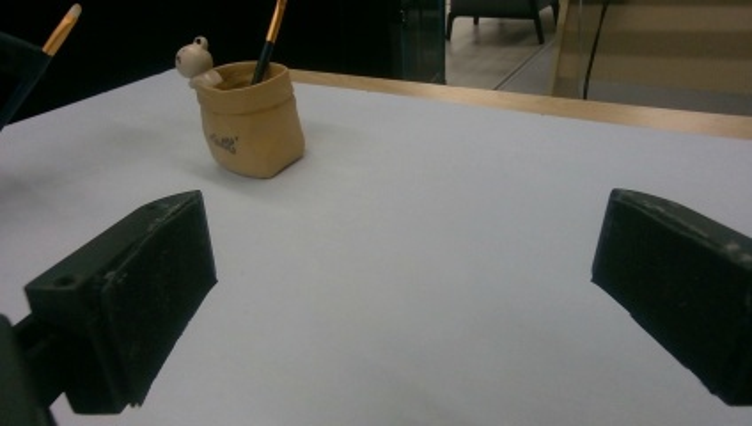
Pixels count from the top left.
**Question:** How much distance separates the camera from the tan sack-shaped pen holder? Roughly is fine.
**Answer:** About 0.29 m

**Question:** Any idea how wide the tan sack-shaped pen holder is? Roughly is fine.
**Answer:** About 0.07 m

